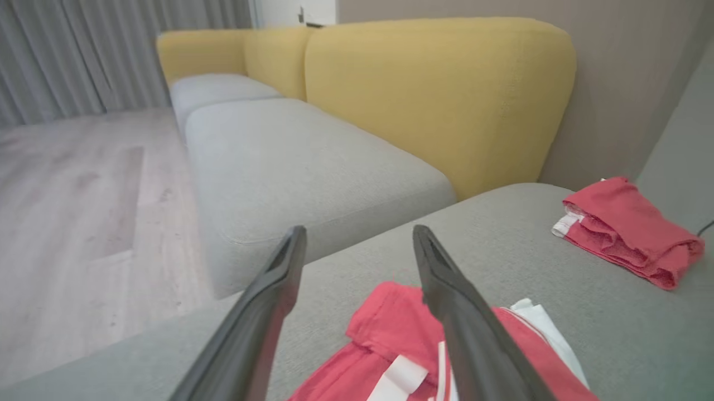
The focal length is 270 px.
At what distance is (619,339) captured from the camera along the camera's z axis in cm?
25.2

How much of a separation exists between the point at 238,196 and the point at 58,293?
725 millimetres

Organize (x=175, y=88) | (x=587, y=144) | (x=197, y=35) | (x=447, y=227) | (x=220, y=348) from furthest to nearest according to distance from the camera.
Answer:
(x=197, y=35)
(x=175, y=88)
(x=587, y=144)
(x=447, y=227)
(x=220, y=348)

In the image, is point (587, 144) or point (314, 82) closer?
point (587, 144)

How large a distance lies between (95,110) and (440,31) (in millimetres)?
3338

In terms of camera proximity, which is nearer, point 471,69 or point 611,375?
point 611,375

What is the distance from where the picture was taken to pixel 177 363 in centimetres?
24.2

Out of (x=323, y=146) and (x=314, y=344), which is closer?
(x=314, y=344)

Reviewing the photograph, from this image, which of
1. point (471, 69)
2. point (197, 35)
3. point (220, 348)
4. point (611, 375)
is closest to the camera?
point (220, 348)

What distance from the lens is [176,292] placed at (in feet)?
2.506

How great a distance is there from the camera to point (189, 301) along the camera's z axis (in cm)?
74.1

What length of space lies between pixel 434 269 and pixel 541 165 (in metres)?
0.896

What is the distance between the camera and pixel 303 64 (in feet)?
4.582

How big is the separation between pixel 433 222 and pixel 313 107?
951 mm

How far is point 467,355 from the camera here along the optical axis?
0.064 m

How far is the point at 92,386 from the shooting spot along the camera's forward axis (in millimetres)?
223

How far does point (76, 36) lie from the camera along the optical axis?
2213 millimetres

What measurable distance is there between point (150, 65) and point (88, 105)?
694mm

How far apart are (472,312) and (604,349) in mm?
286

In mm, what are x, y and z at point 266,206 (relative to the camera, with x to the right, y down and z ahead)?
(-168, -9, 504)

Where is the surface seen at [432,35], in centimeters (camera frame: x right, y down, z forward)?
(20.2, -47.6, 72.0)

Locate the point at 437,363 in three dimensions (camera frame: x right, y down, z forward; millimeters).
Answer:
(66, 125, 220)

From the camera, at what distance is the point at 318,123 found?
3.055 feet
